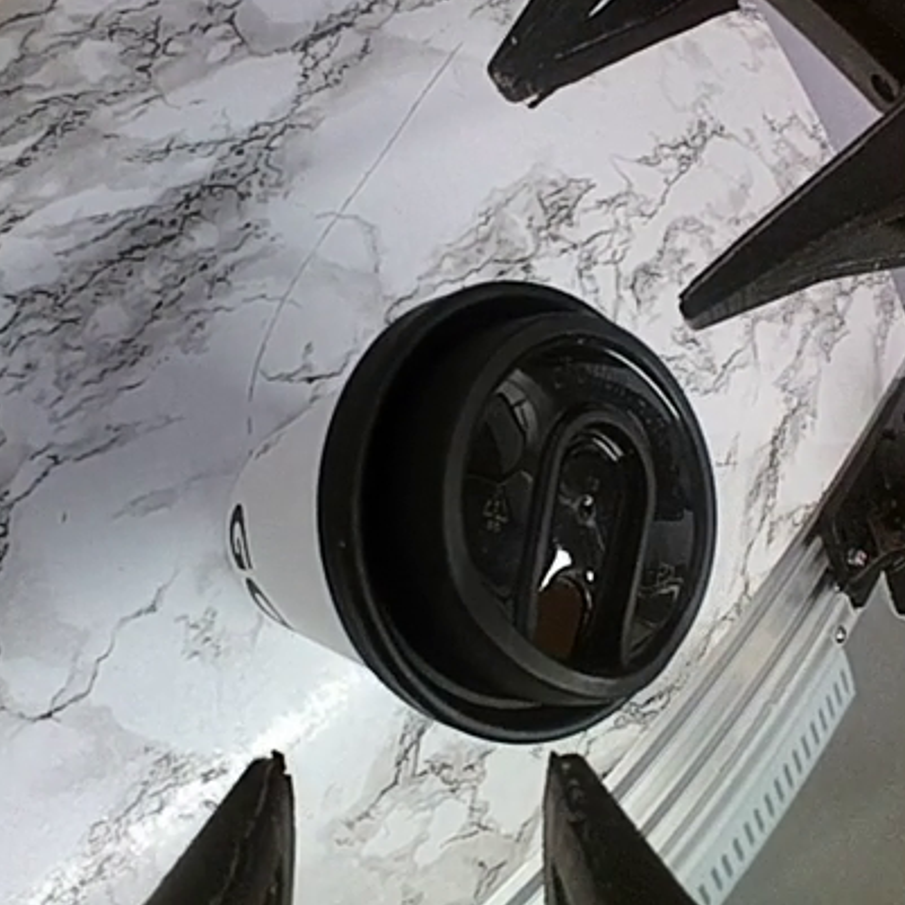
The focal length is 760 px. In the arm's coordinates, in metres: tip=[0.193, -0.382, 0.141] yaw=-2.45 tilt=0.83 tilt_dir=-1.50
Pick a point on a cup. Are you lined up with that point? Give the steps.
Cup: at (484, 522)
Spot straight below the gripper: (176, 668)
Offset right in the image ≈ 0.018 m
Offset up in the image ≈ 0.038 m
Image right, in the arm's axes = (cos(yaw), sin(yaw)) = (cos(-2.45), sin(-2.45)) = (-0.770, -0.638)
Image up, in the arm's axes = (-sin(yaw), cos(yaw)) = (0.638, -0.770)
Move = offset right * image right + offset up * image up = 0.018 * (-0.770, -0.638) + 0.038 * (0.638, -0.770) = (0.010, -0.041) m
New position = tip + move = (0.193, -0.382) + (0.010, -0.041) = (0.203, -0.423) m
Length of the move = sqrt(0.010^2 + (-0.041)^2) = 0.042 m
Lined up (within 0.02 m)? 0.042 >= 0.02, so no
